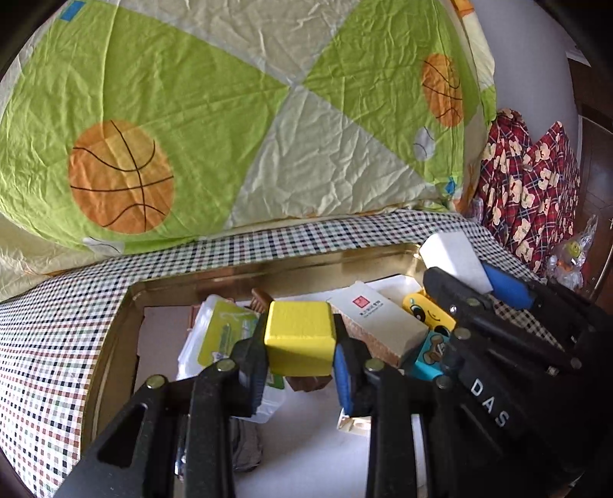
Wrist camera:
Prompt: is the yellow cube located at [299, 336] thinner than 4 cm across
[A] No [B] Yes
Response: B

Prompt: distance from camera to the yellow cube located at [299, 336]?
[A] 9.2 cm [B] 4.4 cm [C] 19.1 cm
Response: A

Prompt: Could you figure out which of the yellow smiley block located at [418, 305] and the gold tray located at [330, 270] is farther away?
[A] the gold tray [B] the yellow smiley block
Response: A

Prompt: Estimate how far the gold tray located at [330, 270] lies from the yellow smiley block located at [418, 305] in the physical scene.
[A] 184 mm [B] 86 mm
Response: B

